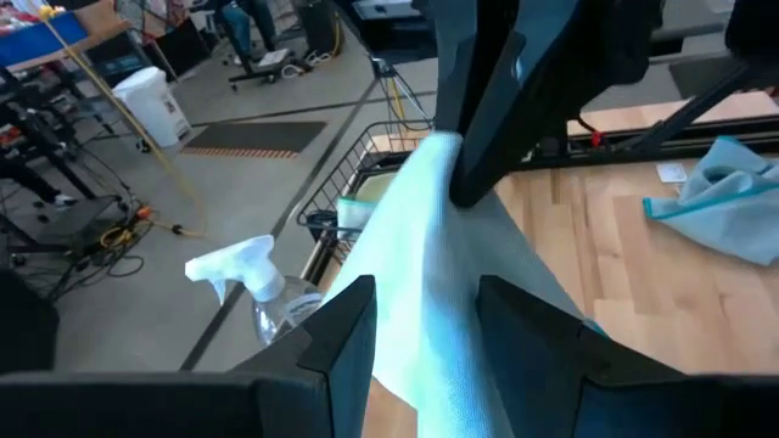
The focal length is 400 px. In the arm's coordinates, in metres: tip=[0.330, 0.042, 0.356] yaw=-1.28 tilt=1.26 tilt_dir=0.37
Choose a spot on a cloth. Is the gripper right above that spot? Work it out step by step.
Cloth: at (431, 245)
Going straight down, the gripper lands at: (432, 300)
Gap right in the picture ≈ 0.003 m
Gap up in the picture ≈ 0.013 m
Picture right, in the arm's axes = (cos(yaw), sin(yaw)) = (cos(-1.28), sin(-1.28)) = (0.287, -0.958)
Picture up, in the arm's axes = (-sin(yaw), cos(yaw)) = (0.958, 0.287)
Move = gap right × picture right + gap up × picture up = 0.003 × (0.287, -0.958) + 0.013 × (0.958, 0.287) = (0.013, 0.001) m
Goal = tip + move = (0.330, 0.042) + (0.013, 0.001) = (0.343, 0.043) m
Distance to move = √(0.013² + 0.001²) = 0.013 m
Lined up (within 0.02 m)? 0.013 < 0.02, so yes
